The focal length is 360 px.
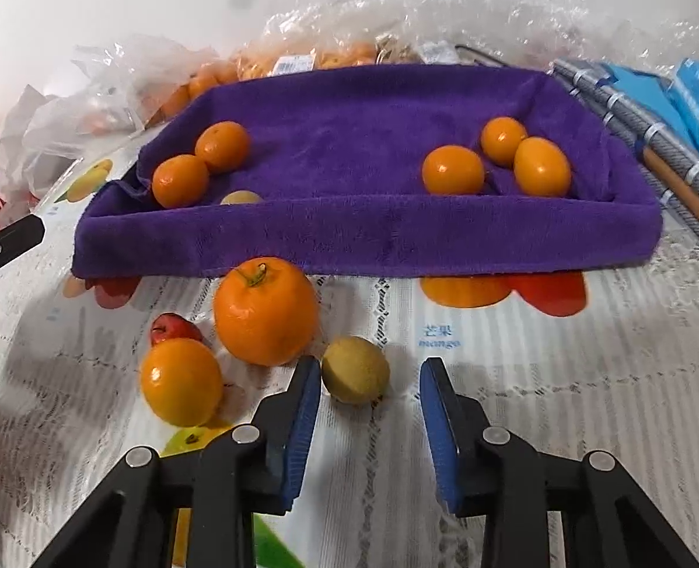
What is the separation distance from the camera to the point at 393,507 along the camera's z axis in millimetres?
104

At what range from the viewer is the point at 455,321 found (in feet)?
0.487

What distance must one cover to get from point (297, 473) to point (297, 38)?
0.439 meters

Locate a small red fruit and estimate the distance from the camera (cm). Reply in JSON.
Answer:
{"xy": [175, 330], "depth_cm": 14.1}

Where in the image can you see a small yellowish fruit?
(240, 198)

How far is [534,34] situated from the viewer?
30.3 centimetres

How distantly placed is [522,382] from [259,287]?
0.106 m

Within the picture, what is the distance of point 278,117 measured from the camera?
296mm

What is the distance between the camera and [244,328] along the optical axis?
126mm

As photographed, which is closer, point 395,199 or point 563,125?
point 395,199

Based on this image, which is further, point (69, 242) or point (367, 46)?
point (367, 46)

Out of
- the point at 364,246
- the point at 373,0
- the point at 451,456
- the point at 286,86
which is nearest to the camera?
the point at 451,456

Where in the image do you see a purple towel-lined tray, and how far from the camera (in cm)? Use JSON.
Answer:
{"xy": [362, 234], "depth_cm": 15.3}

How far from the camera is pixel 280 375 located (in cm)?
14.3

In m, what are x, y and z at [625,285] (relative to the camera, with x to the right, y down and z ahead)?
(0.140, 0.002, 0.143)

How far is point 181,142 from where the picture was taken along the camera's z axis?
26.0 cm

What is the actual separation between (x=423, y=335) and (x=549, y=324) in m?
0.057

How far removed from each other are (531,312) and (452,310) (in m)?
0.036

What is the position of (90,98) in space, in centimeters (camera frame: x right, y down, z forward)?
(-29.7, -20.5, 28.7)

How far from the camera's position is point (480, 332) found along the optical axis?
0.144 metres

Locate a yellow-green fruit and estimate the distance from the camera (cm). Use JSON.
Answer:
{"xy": [355, 369], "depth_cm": 11.7}
